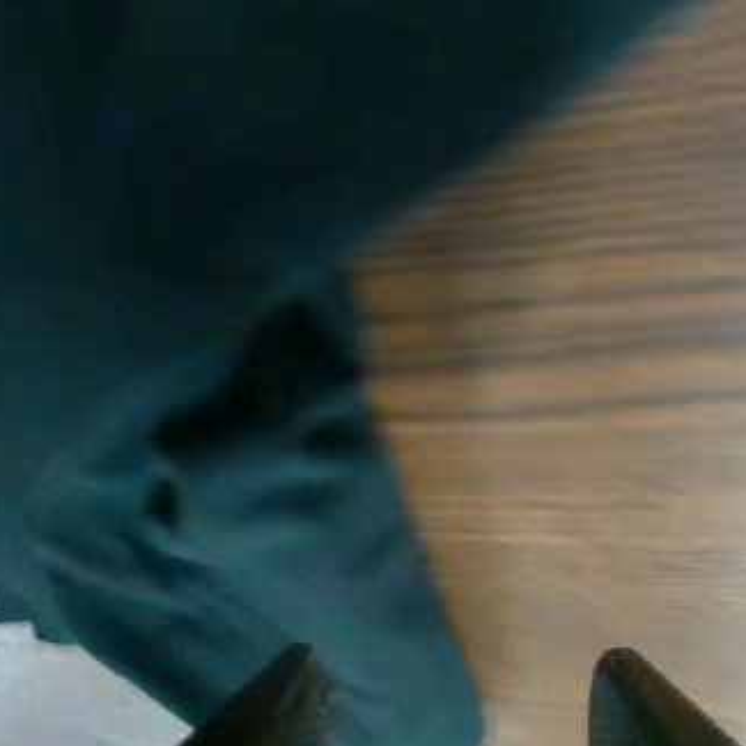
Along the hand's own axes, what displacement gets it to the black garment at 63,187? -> 76 mm to the left, 51 mm up, 74 mm forward.
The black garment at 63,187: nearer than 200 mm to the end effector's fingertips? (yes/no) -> Yes.
